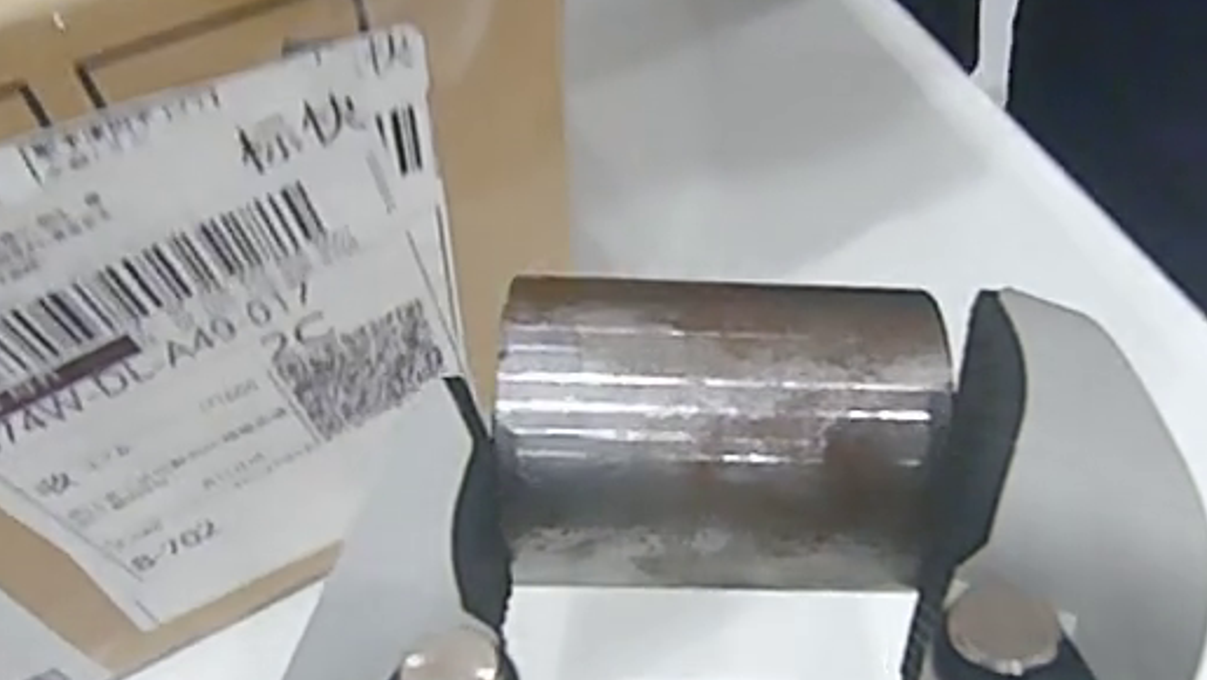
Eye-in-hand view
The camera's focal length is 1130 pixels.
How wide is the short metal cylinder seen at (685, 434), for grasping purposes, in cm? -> Looks like 4 cm.
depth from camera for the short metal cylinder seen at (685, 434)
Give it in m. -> 0.11 m, roughly.
